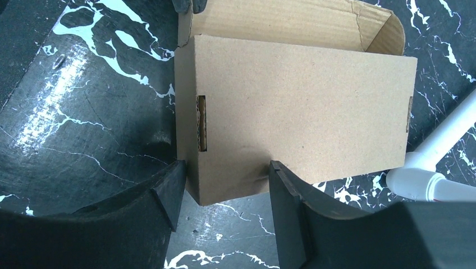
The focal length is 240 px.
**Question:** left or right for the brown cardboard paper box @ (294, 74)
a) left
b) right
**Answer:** b)

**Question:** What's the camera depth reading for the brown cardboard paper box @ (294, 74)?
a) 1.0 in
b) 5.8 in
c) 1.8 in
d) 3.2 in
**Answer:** b)

